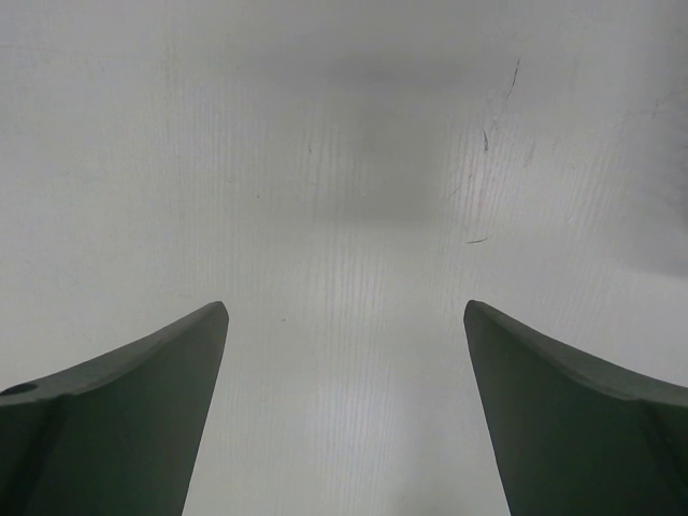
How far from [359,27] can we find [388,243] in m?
0.14

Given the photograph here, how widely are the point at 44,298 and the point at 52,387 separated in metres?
0.37

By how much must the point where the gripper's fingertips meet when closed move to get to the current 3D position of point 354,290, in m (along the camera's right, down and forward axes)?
(0.007, 0.011, 0.178)

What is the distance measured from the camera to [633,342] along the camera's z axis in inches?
12.47

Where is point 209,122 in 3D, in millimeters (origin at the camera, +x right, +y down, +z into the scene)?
(-98, -93, 297)

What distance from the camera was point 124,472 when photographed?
0.266ft

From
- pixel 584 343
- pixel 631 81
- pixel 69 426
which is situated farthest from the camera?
pixel 584 343

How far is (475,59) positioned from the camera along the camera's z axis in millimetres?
264

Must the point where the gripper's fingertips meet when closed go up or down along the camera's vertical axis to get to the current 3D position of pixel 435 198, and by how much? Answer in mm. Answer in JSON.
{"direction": "up", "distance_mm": 56}

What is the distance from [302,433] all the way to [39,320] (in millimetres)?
261

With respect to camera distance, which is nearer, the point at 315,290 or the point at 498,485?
the point at 315,290

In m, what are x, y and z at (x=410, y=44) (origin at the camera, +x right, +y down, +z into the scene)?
(0.040, -0.132, 0.266)

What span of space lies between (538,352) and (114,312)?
1.197 ft

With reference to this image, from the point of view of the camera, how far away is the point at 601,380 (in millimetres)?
75

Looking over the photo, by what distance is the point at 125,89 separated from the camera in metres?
0.30

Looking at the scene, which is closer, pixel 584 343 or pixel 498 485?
pixel 584 343

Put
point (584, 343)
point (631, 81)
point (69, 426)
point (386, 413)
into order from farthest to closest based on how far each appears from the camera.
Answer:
point (386, 413), point (584, 343), point (631, 81), point (69, 426)

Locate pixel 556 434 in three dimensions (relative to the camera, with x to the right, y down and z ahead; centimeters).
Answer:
(4.3, 3.7, 8.4)

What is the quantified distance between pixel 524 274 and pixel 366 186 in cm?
13.5

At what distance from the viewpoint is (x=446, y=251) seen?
308mm

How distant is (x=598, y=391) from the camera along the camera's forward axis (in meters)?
0.07

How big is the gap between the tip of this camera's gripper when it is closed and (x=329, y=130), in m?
0.17

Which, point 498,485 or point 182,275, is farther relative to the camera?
point 498,485

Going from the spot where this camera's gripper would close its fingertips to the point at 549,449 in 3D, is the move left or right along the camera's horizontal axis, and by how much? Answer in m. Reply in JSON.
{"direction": "right", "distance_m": 0.044}

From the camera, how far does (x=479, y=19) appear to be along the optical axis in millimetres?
257

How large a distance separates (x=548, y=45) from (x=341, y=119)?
0.14 metres

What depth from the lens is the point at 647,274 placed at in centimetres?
29.7
